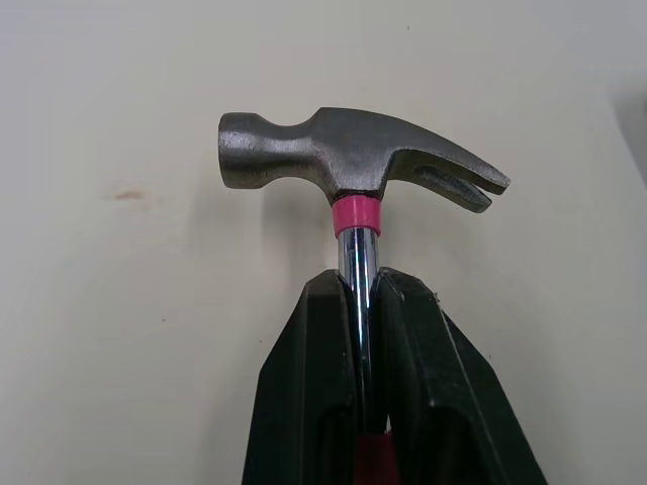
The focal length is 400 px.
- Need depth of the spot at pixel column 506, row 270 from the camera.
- 0.127 m
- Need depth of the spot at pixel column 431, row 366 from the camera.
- 0.062 m
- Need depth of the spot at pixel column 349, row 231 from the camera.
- 0.097 m
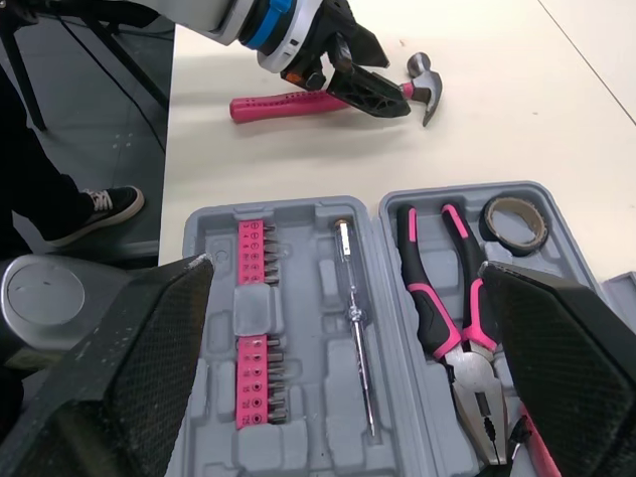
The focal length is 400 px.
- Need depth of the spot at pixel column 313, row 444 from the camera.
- 0.195 m
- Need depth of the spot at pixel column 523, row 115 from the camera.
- 0.332 m
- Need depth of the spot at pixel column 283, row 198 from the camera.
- 0.286 m
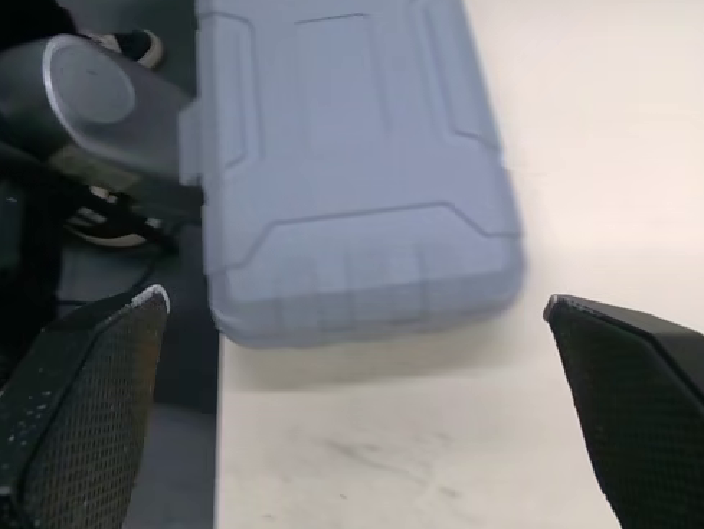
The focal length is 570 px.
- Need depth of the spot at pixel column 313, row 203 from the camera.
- 0.204 m
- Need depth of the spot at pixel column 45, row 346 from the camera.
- 0.068 m
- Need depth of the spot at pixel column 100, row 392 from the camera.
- 0.069 m
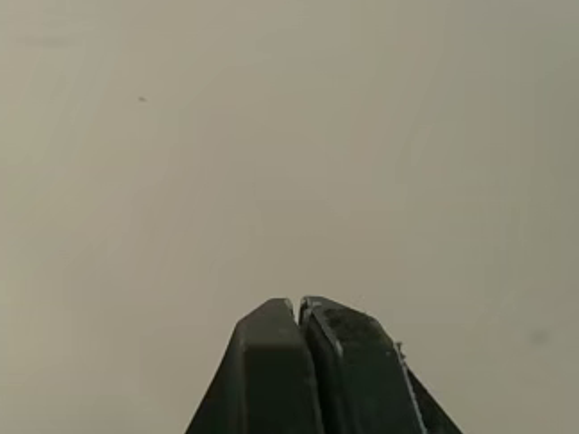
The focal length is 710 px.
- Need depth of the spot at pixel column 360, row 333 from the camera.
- 0.077 m
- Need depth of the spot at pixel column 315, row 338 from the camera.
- 0.078 m
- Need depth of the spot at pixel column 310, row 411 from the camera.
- 0.066 m
